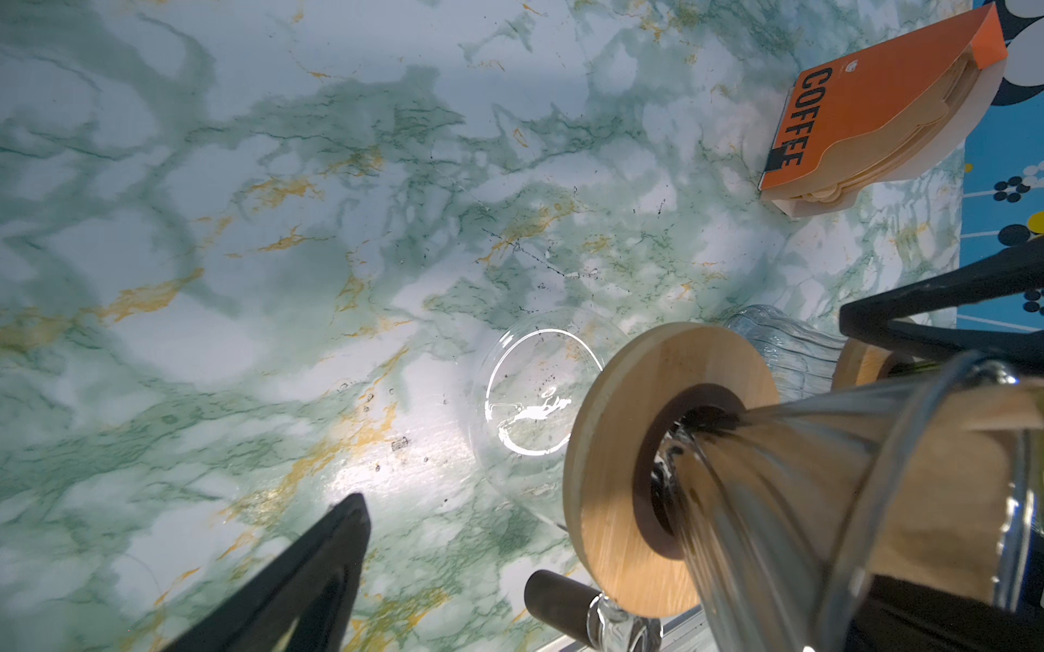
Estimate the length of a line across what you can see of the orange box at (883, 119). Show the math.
Actual size ≈ 10.3 cm
Endpoints: (859, 51), (906, 180)
Size in pixels = sqrt((906 - 859)^2 + (180 - 51)^2) = 137 px
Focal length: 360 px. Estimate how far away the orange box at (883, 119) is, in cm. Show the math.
Distance from the camera = focal length * actual size / size in pixels = 360 * 10.3 / 137 = 27.1 cm
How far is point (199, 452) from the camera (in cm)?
16.7
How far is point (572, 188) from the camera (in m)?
0.24
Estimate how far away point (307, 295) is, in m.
0.18
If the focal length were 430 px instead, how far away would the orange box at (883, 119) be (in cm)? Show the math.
Distance from the camera = focal length * actual size / size in pixels = 430 * 10.3 / 137 = 32.3 cm
